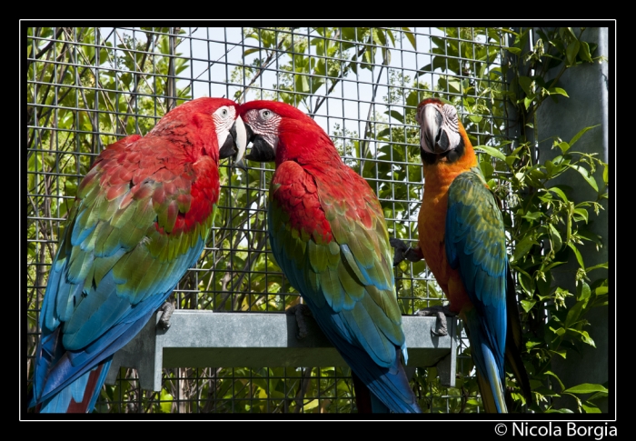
What's the camera depth reading for the red macaw at (130, 245) in centimetres? A rough figure will do.
Answer: 151
Length of the gray metal bracket in centimetres? A rough figure will do.
Answer: 54
Checking: how far is the gray metal bracket at (262, 345) from the red macaw at (130, 245) in centimetres? A rough figure will do.
Answer: 26
Camera-to-blue and gold macaw at (468, 251) range in centimetres? A rough figure will do.
Answer: 178
Looking at the blue and gold macaw at (468, 251), how wide is it in centimetres? A rough figure will do.
Answer: 20
how wide would u say the red macaw at (130, 245) is
Give it in centimetres. A rough figure will do.
Answer: 20
